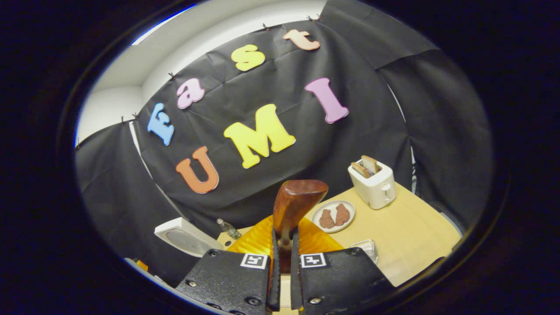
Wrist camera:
how far past the wooden spoon located at (x=295, y=203) is pixel (x=224, y=155), depth-wise
Report lengths in centimetres. Answer: about 74.0 cm
Straight-line distance, pixel (x=292, y=261) to the wooden spoon located at (x=295, y=203)? Report lengths in centimetres. Answer: about 4.2 cm
Find the depth of pixel (x=298, y=197). Report lengths in centimetres. Answer: about 7.6 cm
Tell me if pixel (x=203, y=235) is nearer to the camera than 17 cm. Answer: no
Looking at this photo, what's the depth of pixel (x=317, y=159)? Report lengths in centimetres. Answer: about 79.7 cm
How far away does pixel (x=246, y=69) sit from the point where this was shot? Report lengths in centimetres. Answer: about 69.8 cm
